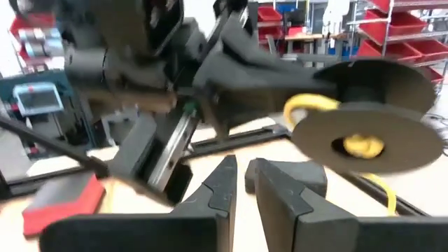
The distance from the gripper fingertips to the small black reel at (364,120) is what? Roughly is fine. ~6cm
